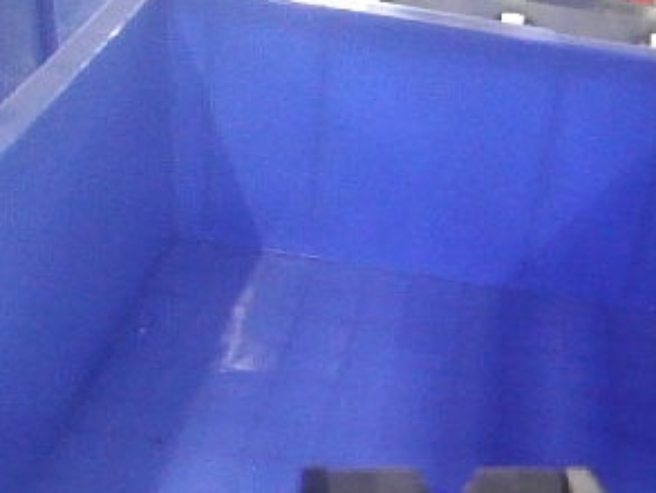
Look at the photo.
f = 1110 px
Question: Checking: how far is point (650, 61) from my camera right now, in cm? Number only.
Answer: 60.2

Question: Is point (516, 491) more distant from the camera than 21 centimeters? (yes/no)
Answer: no

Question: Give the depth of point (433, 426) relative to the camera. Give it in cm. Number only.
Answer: 57.8

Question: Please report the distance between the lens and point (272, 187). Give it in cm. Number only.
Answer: 68.1

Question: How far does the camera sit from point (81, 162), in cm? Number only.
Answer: 54.4

